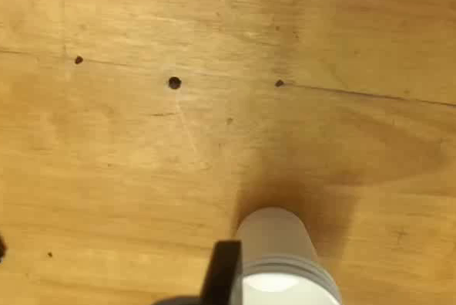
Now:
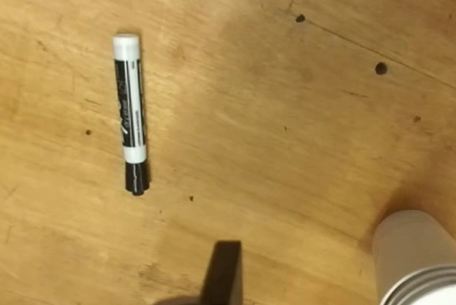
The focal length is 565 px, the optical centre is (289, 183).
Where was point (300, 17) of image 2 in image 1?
[78, 58]
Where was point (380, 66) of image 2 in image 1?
[173, 81]
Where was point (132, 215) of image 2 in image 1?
[3, 284]
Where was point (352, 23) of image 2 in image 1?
[128, 49]
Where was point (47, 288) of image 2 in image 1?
out of view
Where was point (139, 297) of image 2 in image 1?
out of view
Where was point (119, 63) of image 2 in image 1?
out of view
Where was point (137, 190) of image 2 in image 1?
out of view
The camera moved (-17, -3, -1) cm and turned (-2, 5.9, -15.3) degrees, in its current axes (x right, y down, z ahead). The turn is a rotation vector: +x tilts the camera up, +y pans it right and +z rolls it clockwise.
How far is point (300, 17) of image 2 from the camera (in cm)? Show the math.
Match in image 1: (78, 58)
Lens distortion: small
With the camera's turn undone = (78, 58) rotated by (2, -5.9, 15.3) degrees = (53, -31)
Shift in x = 53 - 300 = -247 px
Pixels from centre = 53 - 289 = -236 px
Depth = (focal length * move right - pixels from centre * move ahead) / shift = (565 * (-17) - (-236) * (-1)) / (-247) = (-9605 - 236) / (-247) = -9841 / (-247) = 39.8 cm
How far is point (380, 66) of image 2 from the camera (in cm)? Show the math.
Match in image 1: (173, 81)
Lens distortion: small
With the camera's turn undone = (173, 81) rotated by (2, -5.9, 15.3) degrees = (145, 22)
Shift in x = 145 - 380 = -235 px
Pixels from centre = 145 - 289 = -144 px
Depth = (focal length * move right - pixels from centre * move ahead) / shift = (565 * (-17) - (-144) * (-1)) / (-235) = (-9605 - 144) / (-235) = -9749 / (-235) = 41.5 cm
